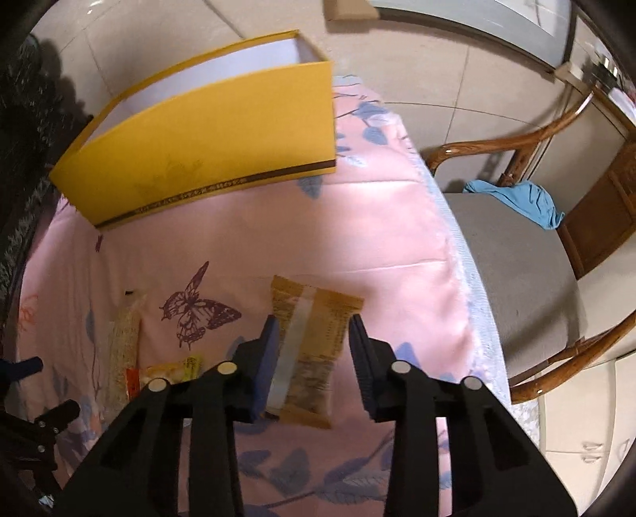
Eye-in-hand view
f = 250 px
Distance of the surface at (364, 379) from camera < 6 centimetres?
No.

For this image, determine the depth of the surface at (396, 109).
Depth: 47.5 centimetres.

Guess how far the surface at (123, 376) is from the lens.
Its depth is about 13.5 centimetres.

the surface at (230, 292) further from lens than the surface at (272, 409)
Yes.

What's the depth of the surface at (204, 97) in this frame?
14.2 centimetres or so.

